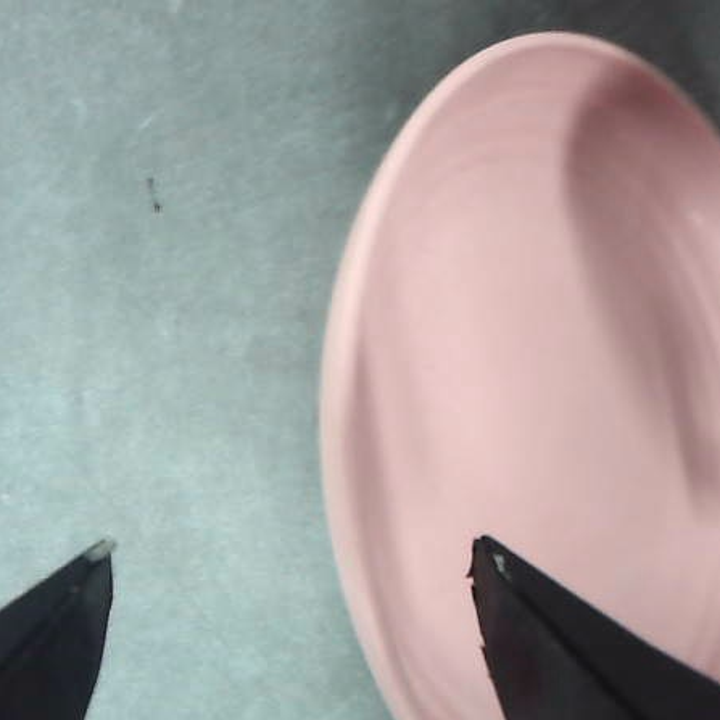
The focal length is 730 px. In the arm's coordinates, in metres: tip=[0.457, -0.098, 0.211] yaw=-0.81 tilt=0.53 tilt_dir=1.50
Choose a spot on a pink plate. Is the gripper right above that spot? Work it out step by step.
Pink plate: pixel (561, 369)
Where the gripper would land: (393, 510)
Offset right in the image ≈ 0.037 m
Offset up in the image ≈ 0.038 m
Image right, in the arm's axes = (cos(yaw), sin(yaw)) = (cos(-0.81), sin(-0.81)) = (0.689, -0.724)
Image up, in the arm's axes = (-sin(yaw), cos(yaw)) = (0.724, 0.689)
Move = offset right * image right + offset up * image up = 0.037 * (0.689, -0.724) + 0.038 * (0.724, 0.689) = (0.053, -0.001) m
Target = tip + move = (0.457, -0.098) + (0.053, -0.001) = (0.510, -0.099) m
Distance to move = sqrt(0.053^2 + (-0.001)^2) = 0.053 m
Lined up (within 0.02 m)? 0.053 >= 0.02, so no
